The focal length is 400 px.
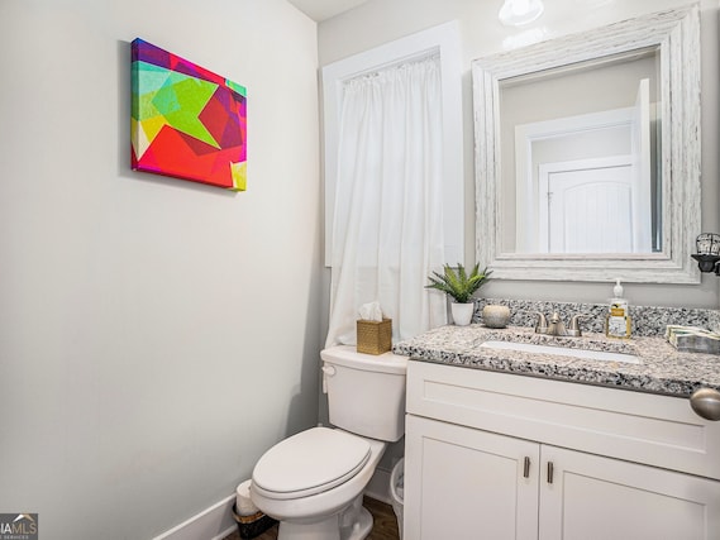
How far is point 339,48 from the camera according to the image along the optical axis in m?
2.15

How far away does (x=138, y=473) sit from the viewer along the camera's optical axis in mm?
1407

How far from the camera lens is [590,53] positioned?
1514mm

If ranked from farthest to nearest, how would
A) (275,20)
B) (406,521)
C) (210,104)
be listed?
(275,20), (210,104), (406,521)

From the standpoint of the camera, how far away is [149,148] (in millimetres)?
1370

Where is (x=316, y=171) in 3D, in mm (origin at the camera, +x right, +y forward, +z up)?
(-236, 2203, 545)

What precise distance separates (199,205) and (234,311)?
47cm

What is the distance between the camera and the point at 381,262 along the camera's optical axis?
1.98m

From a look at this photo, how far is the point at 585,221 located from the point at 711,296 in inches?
18.5

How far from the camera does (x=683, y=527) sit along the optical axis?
0.94 m

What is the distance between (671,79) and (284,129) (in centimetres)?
159

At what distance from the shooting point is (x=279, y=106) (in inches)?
77.3

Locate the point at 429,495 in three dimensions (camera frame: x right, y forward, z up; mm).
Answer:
(225, 1285, -725)

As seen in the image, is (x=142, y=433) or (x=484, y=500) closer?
(x=484, y=500)

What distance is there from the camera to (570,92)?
5.23 ft

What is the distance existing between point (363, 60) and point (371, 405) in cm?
167

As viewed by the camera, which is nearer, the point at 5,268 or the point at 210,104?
the point at 5,268

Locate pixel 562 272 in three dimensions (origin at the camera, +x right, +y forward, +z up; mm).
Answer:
(811, 1590, -10)

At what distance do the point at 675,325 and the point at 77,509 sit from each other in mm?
2049

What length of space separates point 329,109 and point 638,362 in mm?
1800

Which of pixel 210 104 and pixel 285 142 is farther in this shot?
pixel 285 142

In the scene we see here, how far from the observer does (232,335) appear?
1.73m

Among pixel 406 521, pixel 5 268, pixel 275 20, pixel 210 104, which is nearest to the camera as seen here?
pixel 5 268
